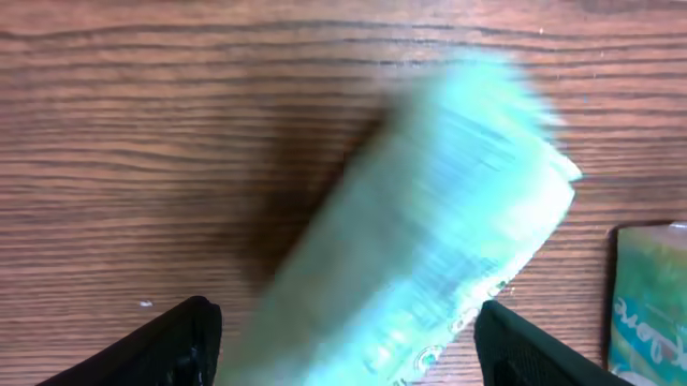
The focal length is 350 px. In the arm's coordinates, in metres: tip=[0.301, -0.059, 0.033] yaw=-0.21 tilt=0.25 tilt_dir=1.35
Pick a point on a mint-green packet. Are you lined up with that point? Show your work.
Mint-green packet: at (429, 236)
Going straight down, the gripper lands at: (341, 274)
Offset right in the image ≈ 0.031 m
Offset up in the image ≈ 0.015 m
Image right, in the arm's axes = (cos(yaw), sin(yaw)) = (cos(-0.21), sin(-0.21)) = (0.978, -0.208)
Image up, in the arm's axes = (-sin(yaw), cos(yaw)) = (0.208, 0.978)
Move = offset right * image right + offset up * image up = 0.031 * (0.978, -0.208) + 0.015 * (0.208, 0.978) = (0.033, 0.008) m
Goal = tip + move = (0.301, -0.059) + (0.033, 0.008) = (0.334, -0.051) m
Length of the move = sqrt(0.033^2 + 0.008^2) = 0.034 m
Lined up (within 0.02 m)? 0.034 >= 0.02, so no
